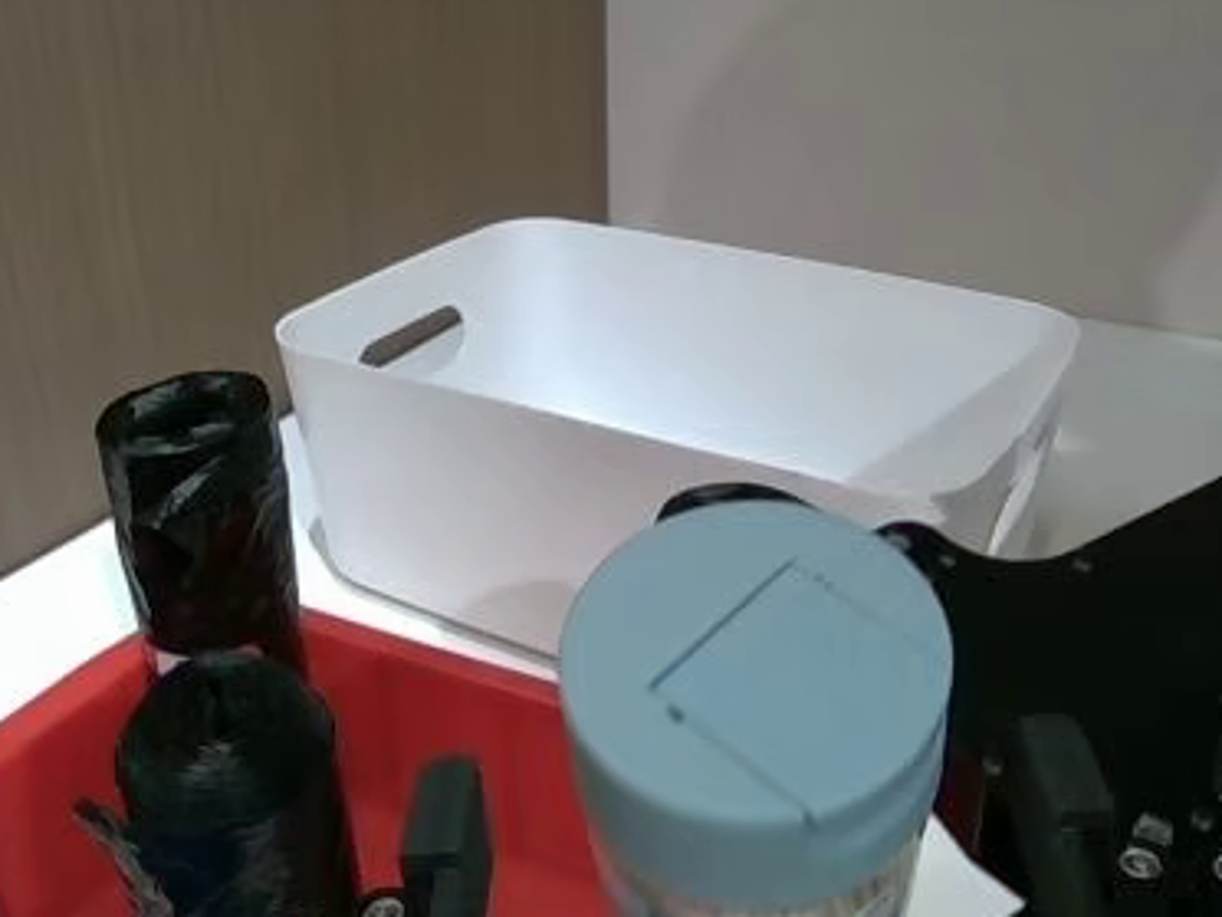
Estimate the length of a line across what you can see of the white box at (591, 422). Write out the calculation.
Physical size: about 32.4 cm
Edge pixels: (315, 485), (1068, 316)
Size in the image = sqrt((1068 - 315)^2 + (485 - 316)^2) = 772 px
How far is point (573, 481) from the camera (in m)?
0.46
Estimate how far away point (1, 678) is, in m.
0.50
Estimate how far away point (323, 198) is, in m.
0.71
